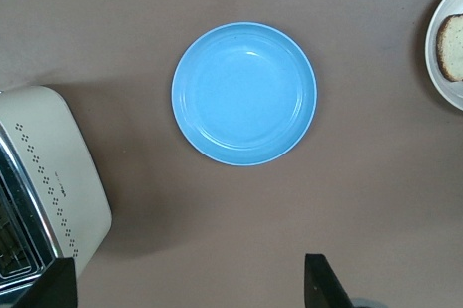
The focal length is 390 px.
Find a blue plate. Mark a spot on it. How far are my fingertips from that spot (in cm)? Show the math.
Where the fingertips would meet: at (193, 263), depth ≈ 16.4 cm
Blue plate: at (244, 83), depth ≈ 54.1 cm
Ahead = object depth - fingertip depth = 54.1 - 16.4 = 37.7 cm
Right of the fingertips ≈ 4.8 cm
Down from the fingertips ≈ -11.1 cm
Distance = sqrt(ahead^2 + right^2 + down^2) = sqrt(37.7^2 + 4.8^2 + (-11.1)^2) = 39.6 cm
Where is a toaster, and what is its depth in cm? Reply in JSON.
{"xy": [7, 153], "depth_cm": 38.9}
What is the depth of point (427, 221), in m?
0.579
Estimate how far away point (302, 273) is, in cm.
60.1
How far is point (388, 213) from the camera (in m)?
0.579
